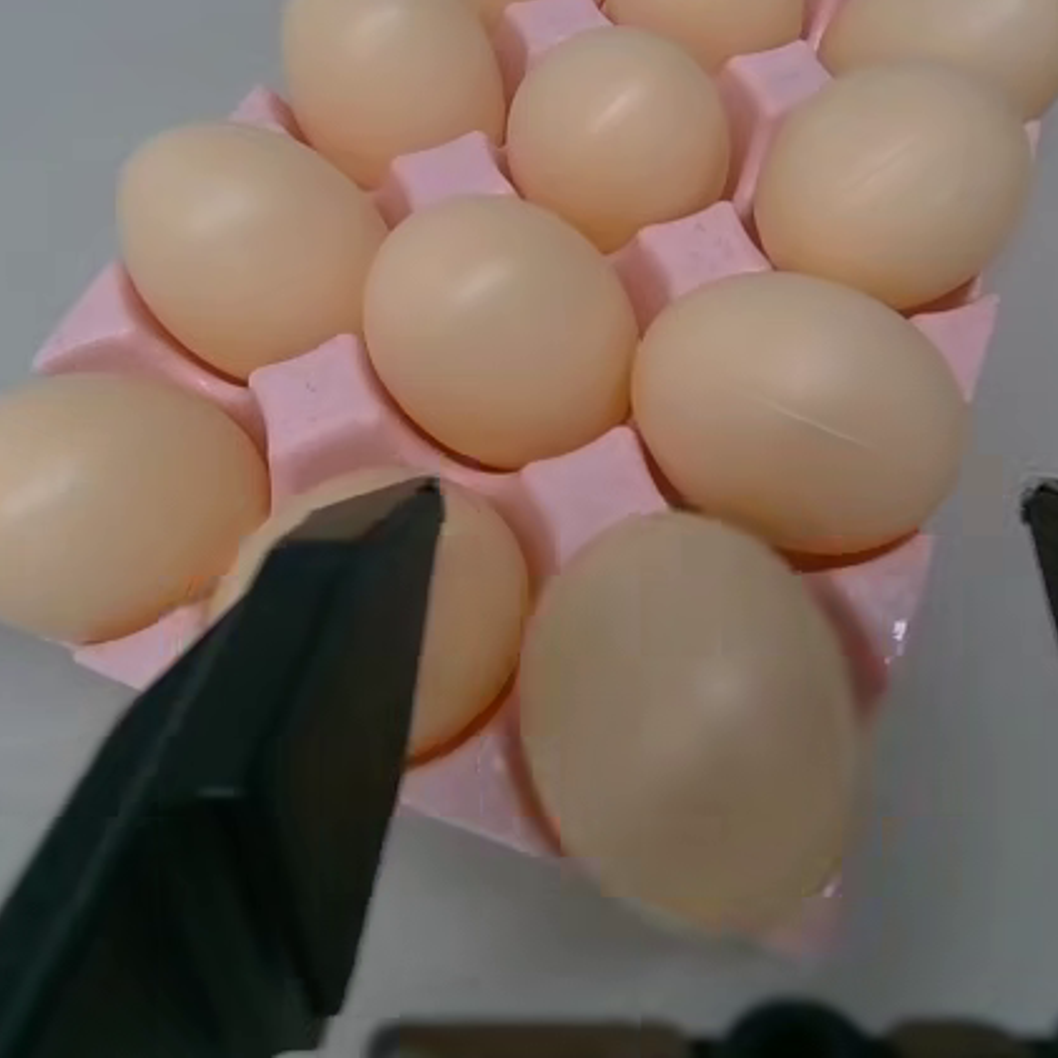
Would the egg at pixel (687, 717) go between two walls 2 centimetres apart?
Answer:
no
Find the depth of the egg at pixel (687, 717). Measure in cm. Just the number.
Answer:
9.8
